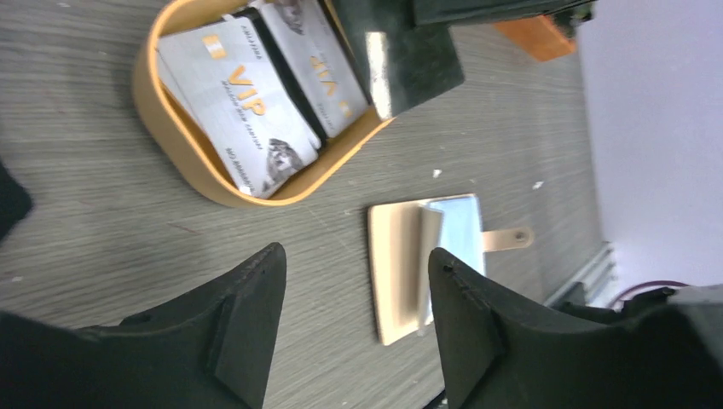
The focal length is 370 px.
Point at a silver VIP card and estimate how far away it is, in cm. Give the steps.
Pixel: (216, 72)
Edges: (194, 30), (281, 183)
Size in the image = √((281 − 194)² + (183 − 30)²) = 176 px
Physical size ≈ 8.5 cm
Distance = focal length × physical size ÷ size in the image = 370 × 8.5 ÷ 176 = 17.9 cm
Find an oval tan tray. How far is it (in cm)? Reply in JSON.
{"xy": [184, 142], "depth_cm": 15.1}
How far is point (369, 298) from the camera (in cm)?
27.2
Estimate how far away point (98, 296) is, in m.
0.160
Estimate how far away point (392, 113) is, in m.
0.201
